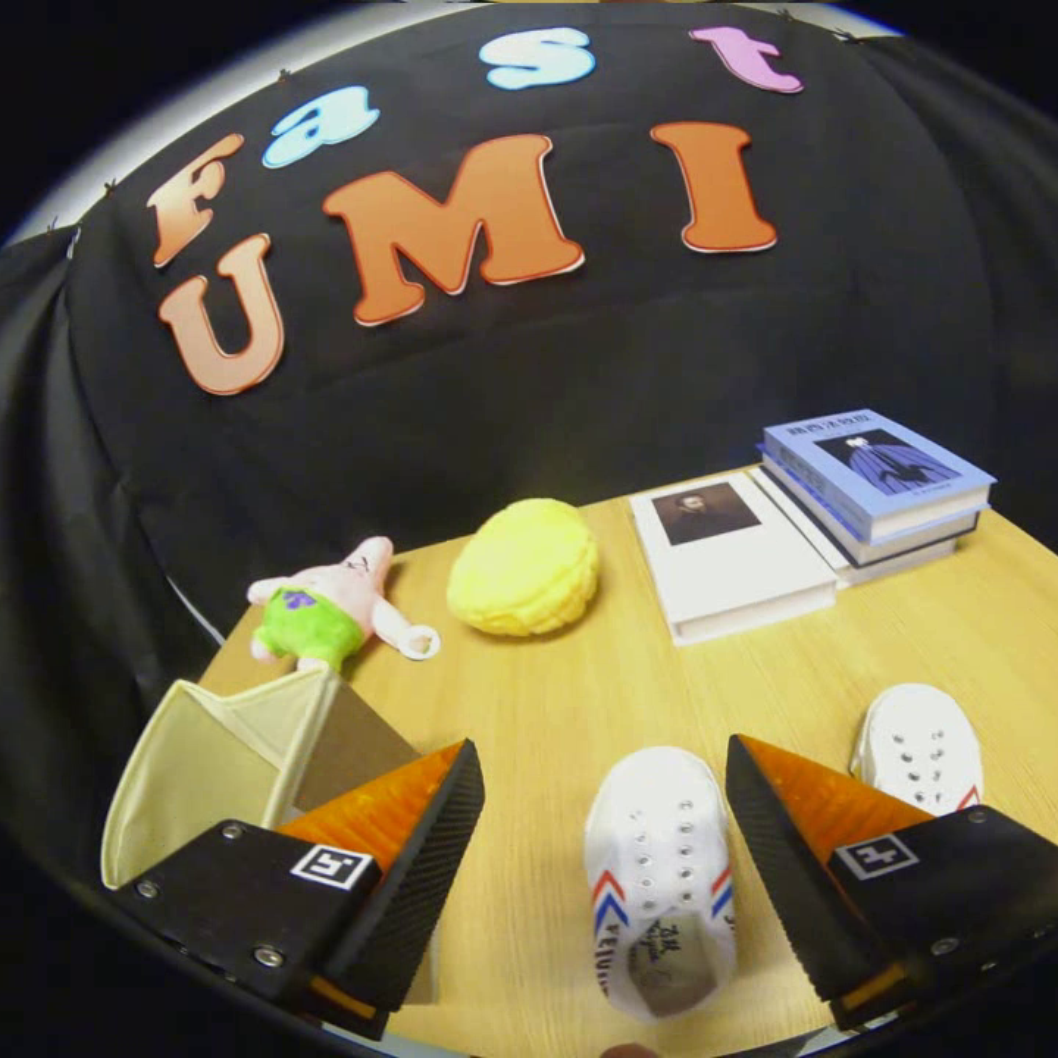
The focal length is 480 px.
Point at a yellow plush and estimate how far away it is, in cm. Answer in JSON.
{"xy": [525, 575], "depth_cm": 40.9}
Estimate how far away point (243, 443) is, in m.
0.665
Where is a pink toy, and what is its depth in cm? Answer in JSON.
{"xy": [329, 607], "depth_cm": 44.8}
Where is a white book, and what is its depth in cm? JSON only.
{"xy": [741, 575], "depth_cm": 41.3}
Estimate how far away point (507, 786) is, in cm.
30.2
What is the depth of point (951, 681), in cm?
28.3
